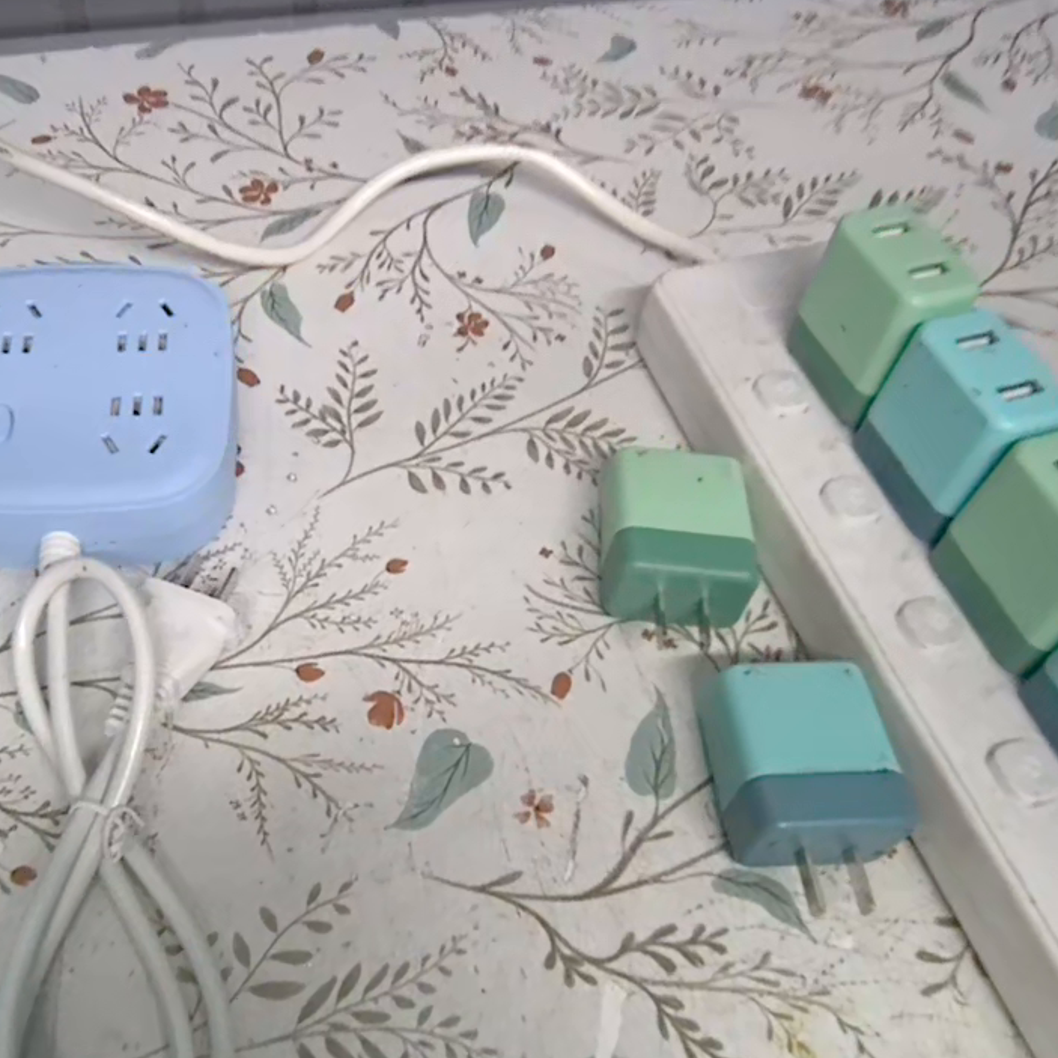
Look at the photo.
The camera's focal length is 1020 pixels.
### Would cropping away the left half of the photo leave the pale blue square socket block at (x=796, y=747) in it? Return JSON.
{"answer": "yes"}

### Which side of centre would the pale blue square socket block at (x=796, y=747) appear on in a copy of this photo wrongly mirrored left-to-right twice, left or right? Return JSON.
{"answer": "right"}

